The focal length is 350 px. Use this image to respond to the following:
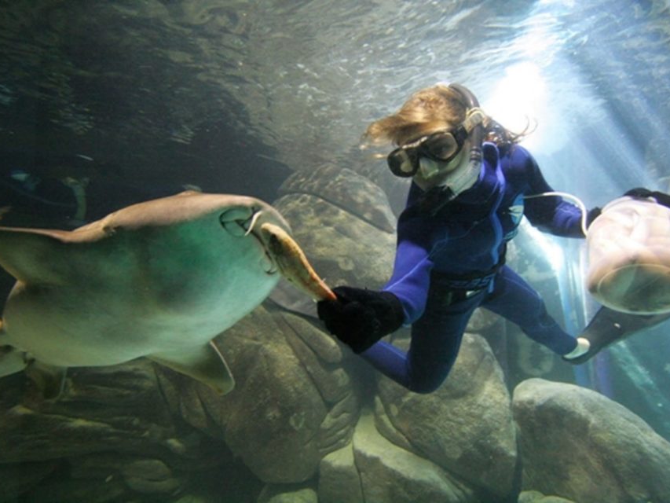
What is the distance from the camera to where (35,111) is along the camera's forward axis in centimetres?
986

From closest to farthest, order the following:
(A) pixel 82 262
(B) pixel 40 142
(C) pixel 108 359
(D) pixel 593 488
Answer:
(A) pixel 82 262, (C) pixel 108 359, (D) pixel 593 488, (B) pixel 40 142

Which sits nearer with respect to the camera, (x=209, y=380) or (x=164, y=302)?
(x=164, y=302)

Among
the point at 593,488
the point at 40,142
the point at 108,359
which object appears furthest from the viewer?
the point at 40,142

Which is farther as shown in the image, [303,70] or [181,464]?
[303,70]

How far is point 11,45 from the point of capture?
7.61 meters

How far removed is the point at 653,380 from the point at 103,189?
1941cm

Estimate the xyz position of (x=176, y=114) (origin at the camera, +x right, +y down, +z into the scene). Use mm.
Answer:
(-4850, -4181, 10568)

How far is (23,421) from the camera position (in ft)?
16.8

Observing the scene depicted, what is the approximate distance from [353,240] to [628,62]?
15.8 meters

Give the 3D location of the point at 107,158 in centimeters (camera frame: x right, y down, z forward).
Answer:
(-805, -328, 1212)

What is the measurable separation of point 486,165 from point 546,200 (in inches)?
51.5

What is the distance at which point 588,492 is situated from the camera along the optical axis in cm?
626

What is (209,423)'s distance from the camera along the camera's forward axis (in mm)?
6361

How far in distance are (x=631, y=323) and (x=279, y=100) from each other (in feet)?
33.4

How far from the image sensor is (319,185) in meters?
10.0

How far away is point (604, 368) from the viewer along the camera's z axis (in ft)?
34.3

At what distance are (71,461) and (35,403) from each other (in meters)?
1.64

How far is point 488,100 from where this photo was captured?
1663 cm

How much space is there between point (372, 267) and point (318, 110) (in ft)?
22.5

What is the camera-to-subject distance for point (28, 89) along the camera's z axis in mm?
9036

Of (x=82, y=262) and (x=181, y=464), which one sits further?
(x=181, y=464)

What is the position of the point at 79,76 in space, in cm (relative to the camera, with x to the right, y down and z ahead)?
(-650, -445, 871)
